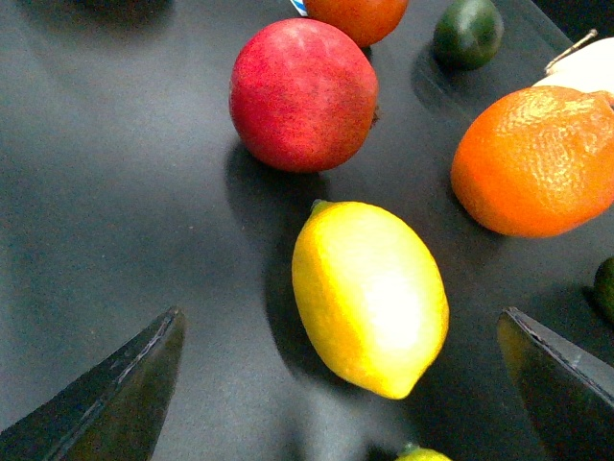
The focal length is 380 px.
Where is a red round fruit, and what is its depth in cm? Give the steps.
Position in the image: (301, 91)
Opposite edges: (284, 170), (321, 22)
Size in the image = sqrt((321 - 284)**2 + (170 - 22)**2) = 153 px
Physical size ~ 7.0 cm
Depth = focal length * physical size / size in the image = 380 * 7.0 / 153 = 17.4 cm
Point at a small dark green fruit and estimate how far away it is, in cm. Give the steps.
Position in the image: (467, 30)
Opposite edges: (433, 35), (503, 35)
Size in the image = 503 - 433 = 70 px
Physical size ~ 5.8 cm
Depth = focal length * physical size / size in the image = 380 * 5.8 / 70 = 31.5 cm
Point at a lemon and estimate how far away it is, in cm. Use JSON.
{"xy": [368, 298], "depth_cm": 14.0}
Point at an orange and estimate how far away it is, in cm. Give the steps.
Position in the image: (538, 158)
Opposite edges: (532, 86), (532, 236)
Size in the image = 236 - 86 = 150 px
Physical size ~ 8.8 cm
Depth = focal length * physical size / size in the image = 380 * 8.8 / 150 = 22.3 cm
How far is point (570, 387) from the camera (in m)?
0.075
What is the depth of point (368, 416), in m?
0.169
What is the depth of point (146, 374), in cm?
7.9
